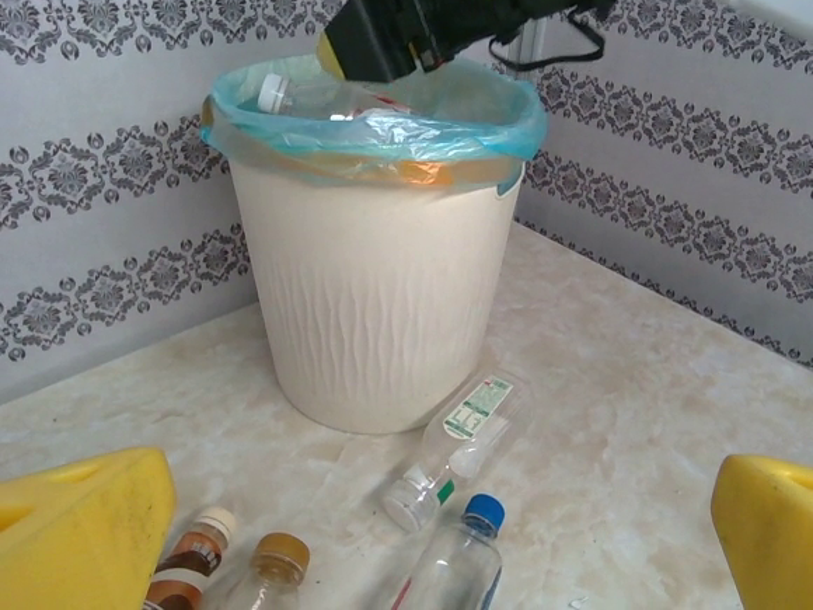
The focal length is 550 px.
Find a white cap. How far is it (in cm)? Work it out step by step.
Pixel: (216, 518)
Endpoints: (203, 510), (235, 531)
Span in pixels = sqrt((235 - 203)^2 + (531 - 510)^2) = 38 px
Real span ≈ 2.9 cm
Distance from the camera = focal length * real span / span in pixels = 550 * 2.9 / 38 = 42.0 cm
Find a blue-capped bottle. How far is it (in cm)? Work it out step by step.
Pixel: (456, 574)
Endpoints: (428, 545), (496, 584)
Span in pixels = sqrt((496 - 428)^2 + (584 - 545)^2) = 78 px
Real span ≈ 6.1 cm
Distance from the camera = focal length * real span / span in pixels = 550 * 6.1 / 78 = 43.0 cm
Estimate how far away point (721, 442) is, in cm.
55.2
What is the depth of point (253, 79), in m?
0.486
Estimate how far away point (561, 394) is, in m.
0.595
